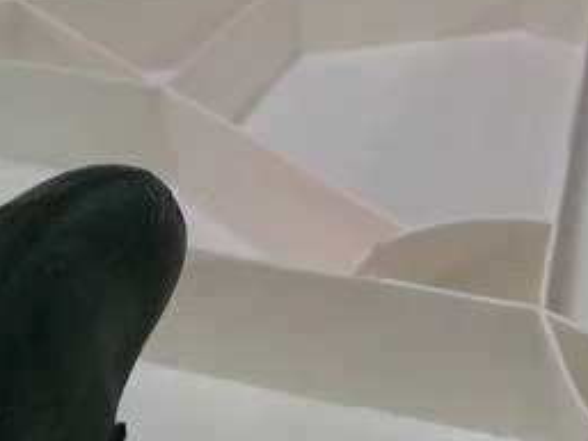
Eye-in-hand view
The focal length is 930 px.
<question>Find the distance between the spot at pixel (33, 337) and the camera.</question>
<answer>Looks like 7.2 cm.</answer>
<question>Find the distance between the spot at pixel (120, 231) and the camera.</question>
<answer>Looks like 8.9 cm.</answer>
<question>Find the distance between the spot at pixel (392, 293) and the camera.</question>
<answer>Looks like 15.8 cm.</answer>
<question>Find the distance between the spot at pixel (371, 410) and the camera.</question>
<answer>Looks like 16.9 cm.</answer>
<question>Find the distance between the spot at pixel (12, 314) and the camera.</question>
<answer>Looks like 7.1 cm.</answer>
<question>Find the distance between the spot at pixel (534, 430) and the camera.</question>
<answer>Looks like 15.6 cm.</answer>
